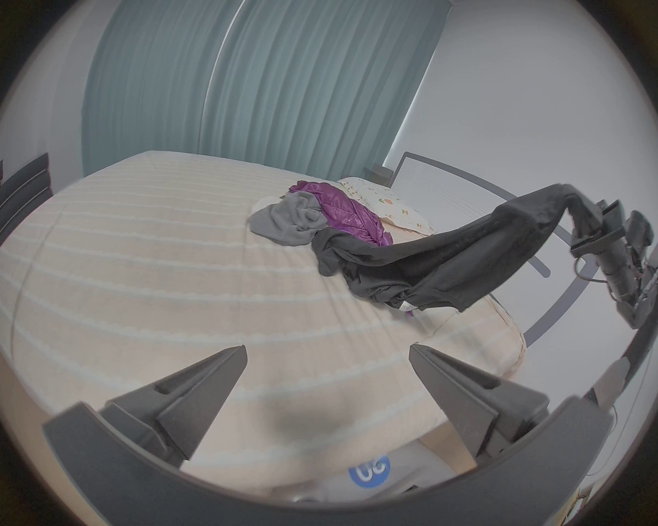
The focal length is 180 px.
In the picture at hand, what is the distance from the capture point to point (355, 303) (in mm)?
371

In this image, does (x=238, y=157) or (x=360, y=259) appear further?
(x=238, y=157)

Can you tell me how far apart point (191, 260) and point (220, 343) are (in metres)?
0.191

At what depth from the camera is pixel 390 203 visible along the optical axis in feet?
2.956

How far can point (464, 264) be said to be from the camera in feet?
0.735

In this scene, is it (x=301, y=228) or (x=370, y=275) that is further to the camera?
(x=301, y=228)

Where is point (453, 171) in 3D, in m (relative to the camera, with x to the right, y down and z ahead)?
(0.759, -0.556, 0.871)

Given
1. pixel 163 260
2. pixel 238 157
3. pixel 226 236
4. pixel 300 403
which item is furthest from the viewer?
pixel 238 157

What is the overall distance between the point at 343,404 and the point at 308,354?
8.9cm

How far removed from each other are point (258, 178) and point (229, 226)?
529 mm

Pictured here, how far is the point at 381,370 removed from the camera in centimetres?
26.2

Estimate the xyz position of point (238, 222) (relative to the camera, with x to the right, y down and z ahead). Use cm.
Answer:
(-24.9, -11.3, 45.4)

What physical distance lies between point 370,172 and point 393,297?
5.277 feet

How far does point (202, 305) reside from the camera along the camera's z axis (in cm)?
24.5

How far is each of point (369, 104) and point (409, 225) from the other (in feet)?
4.070

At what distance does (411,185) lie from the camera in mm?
1191

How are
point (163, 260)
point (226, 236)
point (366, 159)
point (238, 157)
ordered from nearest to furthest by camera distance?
point (163, 260) → point (226, 236) → point (238, 157) → point (366, 159)

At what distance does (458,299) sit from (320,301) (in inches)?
9.65

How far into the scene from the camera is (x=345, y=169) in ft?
5.393

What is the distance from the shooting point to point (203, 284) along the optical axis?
27.4 cm

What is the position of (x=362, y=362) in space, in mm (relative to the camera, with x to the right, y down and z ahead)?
(56, 163, 266)

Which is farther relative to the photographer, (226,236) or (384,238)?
(384,238)

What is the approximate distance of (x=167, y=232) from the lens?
1.074ft
